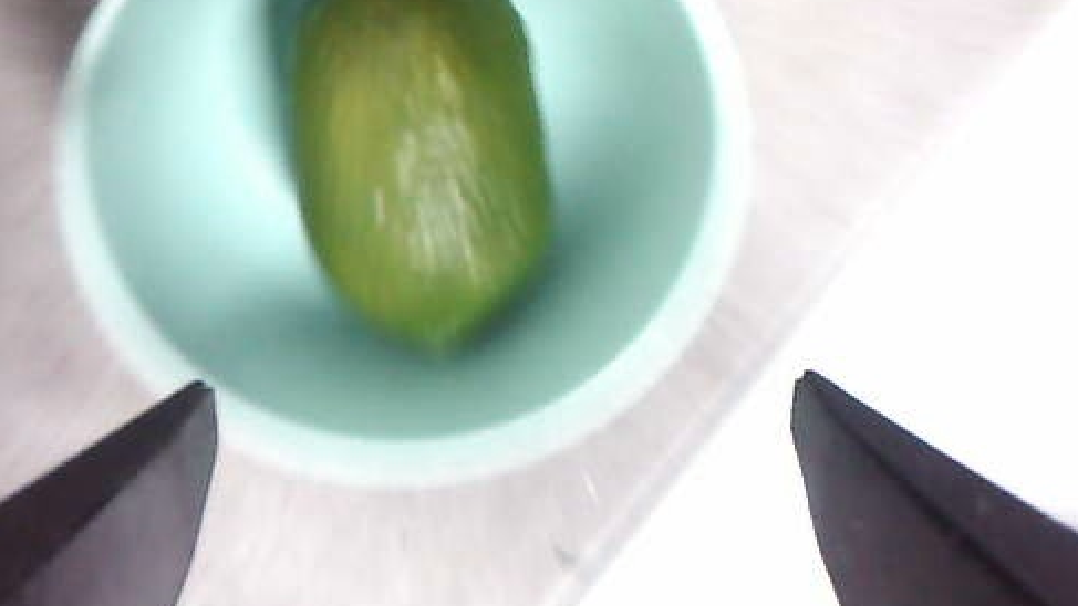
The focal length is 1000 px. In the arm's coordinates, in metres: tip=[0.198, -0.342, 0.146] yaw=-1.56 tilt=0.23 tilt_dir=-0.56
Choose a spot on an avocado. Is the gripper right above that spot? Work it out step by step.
Avocado: at (421, 147)
Where the gripper would land: (466, 254)
Error right in the picture: about -0.009 m
Error up in the picture: about 0.022 m
Picture right, in the arm's axes = (cos(yaw), sin(yaw)) = (cos(-1.56), sin(-1.56)) = (0.011, -1.000)
Picture up, in the arm's axes = (-sin(yaw), cos(yaw)) = (1.000, 0.011)
Move = error right * picture right + error up * picture up = -0.009 * (0.011, -1.000) + 0.022 * (1.000, 0.011) = (0.022, 0.009) m
New position = tip + move = (0.198, -0.342) + (0.022, 0.009) = (0.220, -0.333) m
Distance to move = sqrt(0.022^2 + 0.009^2) = 0.024 m
Lined up (within 0.02 m)? 0.024 >= 0.02, so no
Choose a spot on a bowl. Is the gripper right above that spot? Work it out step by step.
Bowl: at (149, 186)
Where the gripper would land: (466, 254)
Error right in the picture: about -0.061 m
Error up in the picture: about 0.013 m
Picture right, in the arm's axes = (cos(yaw), sin(yaw)) = (cos(-1.56), sin(-1.56)) = (0.011, -1.000)
Picture up, in the arm's axes = (-sin(yaw), cos(yaw)) = (1.000, 0.011)
Move = error right * picture right + error up * picture up = -0.061 * (0.011, -1.000) + 0.013 * (1.000, 0.011) = (0.012, 0.061) m
New position = tip + move = (0.198, -0.342) + (0.012, 0.061) = (0.210, -0.281) m
Distance to move = sqrt(0.012^2 + 0.061^2) = 0.062 m
Lined up (within 0.02 m)? 0.062 >= 0.02, so no
